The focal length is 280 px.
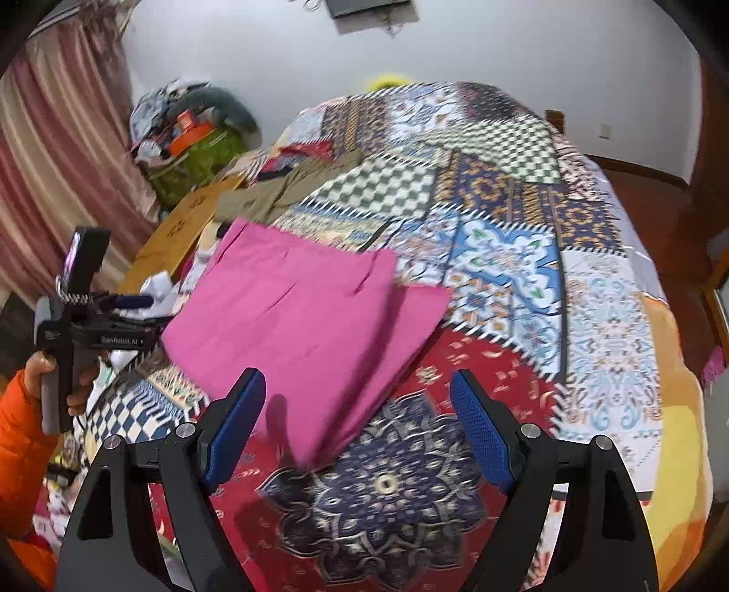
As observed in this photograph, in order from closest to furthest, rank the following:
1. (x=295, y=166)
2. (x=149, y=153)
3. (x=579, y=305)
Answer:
(x=579, y=305)
(x=295, y=166)
(x=149, y=153)

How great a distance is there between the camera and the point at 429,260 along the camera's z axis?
0.27 meters

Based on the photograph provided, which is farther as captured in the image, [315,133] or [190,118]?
[190,118]

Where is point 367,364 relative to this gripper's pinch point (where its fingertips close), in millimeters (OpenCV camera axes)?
(5, -1, 27)

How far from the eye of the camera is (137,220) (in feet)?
4.36

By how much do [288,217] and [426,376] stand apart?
0.30 meters

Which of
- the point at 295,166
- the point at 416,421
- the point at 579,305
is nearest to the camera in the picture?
the point at 416,421

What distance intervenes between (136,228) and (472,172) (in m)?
1.85

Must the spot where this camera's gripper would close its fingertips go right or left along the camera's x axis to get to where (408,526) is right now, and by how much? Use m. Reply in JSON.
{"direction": "right", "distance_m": 0.024}

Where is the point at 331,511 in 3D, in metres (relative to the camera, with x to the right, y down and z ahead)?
(-0.012, 0.099, 0.106)

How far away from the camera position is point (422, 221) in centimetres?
33.8

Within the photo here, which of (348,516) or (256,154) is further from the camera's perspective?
(256,154)

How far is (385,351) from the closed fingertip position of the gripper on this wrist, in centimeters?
4.5

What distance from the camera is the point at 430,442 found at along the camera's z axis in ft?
0.44

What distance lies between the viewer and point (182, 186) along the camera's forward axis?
1.41 meters

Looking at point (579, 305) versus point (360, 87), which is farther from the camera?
point (360, 87)

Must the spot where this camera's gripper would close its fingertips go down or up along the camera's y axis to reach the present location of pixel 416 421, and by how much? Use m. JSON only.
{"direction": "down", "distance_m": 0.031}

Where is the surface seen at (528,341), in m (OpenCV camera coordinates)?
(0.145, 0.034, 0.205)

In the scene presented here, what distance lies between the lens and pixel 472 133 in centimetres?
45.0

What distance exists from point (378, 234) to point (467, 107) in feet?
1.58

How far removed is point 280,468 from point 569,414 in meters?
0.21

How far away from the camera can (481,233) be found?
0.32 meters

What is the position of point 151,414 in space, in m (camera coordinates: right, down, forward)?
(-0.152, 0.083, 0.156)

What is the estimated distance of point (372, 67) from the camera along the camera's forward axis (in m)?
1.09

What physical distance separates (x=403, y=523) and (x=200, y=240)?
2.047 ft

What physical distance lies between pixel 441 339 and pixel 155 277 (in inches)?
25.30

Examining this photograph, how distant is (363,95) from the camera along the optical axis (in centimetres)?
70.3
